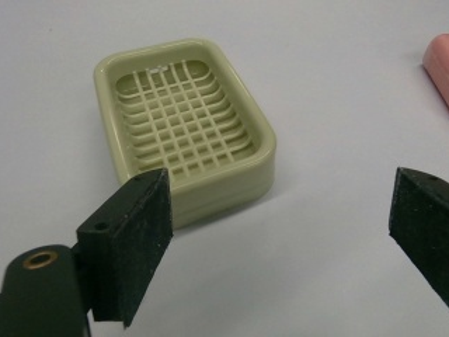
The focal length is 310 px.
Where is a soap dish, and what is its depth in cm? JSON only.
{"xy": [187, 122], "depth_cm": 18.9}
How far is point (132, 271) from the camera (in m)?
0.07
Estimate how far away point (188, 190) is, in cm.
14.7
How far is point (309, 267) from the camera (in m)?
0.16
